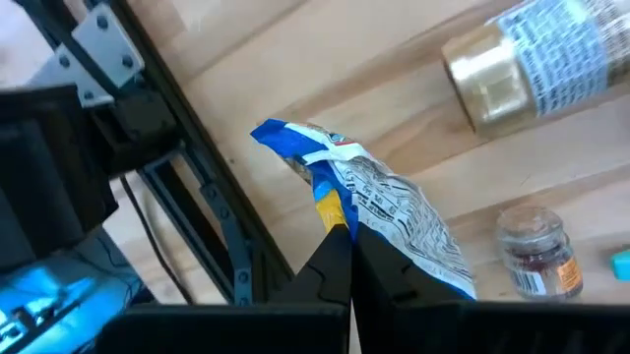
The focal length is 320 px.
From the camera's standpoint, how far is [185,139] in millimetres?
253

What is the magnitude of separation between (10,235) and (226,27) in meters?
0.179

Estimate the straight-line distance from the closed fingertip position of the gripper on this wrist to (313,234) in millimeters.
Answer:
173

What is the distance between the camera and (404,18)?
19.9cm

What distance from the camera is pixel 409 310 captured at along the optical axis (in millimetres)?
53

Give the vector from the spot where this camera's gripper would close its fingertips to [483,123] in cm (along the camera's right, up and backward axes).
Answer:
(7.3, 4.7, -5.0)

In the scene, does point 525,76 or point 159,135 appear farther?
point 159,135

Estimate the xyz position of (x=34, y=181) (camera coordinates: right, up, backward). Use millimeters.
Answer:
(-124, -1, -138)

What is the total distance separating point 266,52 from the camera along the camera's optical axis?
0.757ft

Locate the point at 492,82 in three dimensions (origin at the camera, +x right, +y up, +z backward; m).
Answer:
(0.083, 0.047, -0.150)

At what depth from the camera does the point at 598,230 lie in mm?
215

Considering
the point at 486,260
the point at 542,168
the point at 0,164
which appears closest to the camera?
the point at 0,164

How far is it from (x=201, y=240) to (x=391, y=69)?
8.66 inches

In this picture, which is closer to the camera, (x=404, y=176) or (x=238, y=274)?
(x=404, y=176)

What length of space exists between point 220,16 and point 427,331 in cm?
24.7

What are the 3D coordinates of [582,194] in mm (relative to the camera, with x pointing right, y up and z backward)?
(176, -9, -209)

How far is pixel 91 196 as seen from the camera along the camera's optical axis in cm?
16.4

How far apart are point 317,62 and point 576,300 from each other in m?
0.261

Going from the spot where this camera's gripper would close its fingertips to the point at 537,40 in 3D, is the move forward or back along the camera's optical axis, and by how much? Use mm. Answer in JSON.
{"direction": "forward", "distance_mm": 32}

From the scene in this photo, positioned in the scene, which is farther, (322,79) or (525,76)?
(322,79)

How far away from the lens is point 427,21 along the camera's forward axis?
0.644 ft

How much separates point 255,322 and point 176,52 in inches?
10.40

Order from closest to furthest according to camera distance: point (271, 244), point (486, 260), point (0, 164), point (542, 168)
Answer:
point (0, 164) → point (542, 168) → point (486, 260) → point (271, 244)

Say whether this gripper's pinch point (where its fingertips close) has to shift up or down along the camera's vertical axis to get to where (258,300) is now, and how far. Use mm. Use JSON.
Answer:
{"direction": "down", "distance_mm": 77}

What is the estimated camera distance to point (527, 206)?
220 mm

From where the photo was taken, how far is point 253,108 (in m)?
0.250

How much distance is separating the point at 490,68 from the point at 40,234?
0.220 metres
